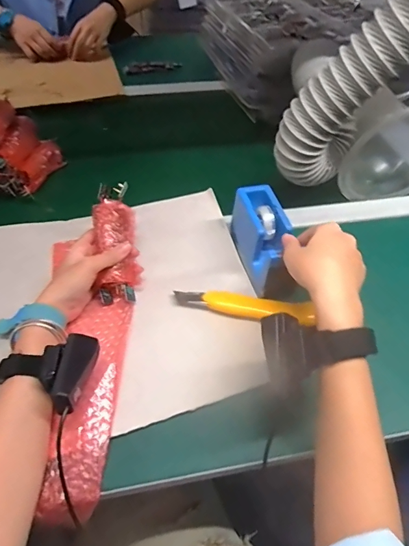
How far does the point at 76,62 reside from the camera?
2.999 ft

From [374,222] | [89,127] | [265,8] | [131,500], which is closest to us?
[131,500]

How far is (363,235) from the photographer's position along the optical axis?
1.882ft

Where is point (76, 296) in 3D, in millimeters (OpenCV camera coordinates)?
(-139, 26, 433)

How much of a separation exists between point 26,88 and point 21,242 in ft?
1.525

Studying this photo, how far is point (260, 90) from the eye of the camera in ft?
2.415

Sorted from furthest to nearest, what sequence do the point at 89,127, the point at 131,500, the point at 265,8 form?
the point at 265,8
the point at 89,127
the point at 131,500

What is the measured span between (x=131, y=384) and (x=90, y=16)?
86.9 centimetres

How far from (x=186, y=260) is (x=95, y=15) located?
71.9cm

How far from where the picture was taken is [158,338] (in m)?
0.446

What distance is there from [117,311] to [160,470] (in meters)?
0.183

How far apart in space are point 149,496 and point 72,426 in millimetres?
175

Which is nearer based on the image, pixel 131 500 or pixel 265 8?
pixel 131 500

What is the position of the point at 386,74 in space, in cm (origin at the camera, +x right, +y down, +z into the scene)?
(20.1, -21.9, 43.9)

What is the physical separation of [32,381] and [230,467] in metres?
0.197

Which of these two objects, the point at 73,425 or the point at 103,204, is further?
the point at 103,204

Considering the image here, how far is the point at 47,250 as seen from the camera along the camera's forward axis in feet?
1.734

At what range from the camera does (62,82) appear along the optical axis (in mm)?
837

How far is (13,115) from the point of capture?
1.973 feet

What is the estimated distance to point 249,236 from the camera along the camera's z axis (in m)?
0.514

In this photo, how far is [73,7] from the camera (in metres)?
1.090

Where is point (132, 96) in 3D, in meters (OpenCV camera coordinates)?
(-0.155, -0.377, 0.849)

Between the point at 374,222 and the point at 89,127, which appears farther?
the point at 89,127
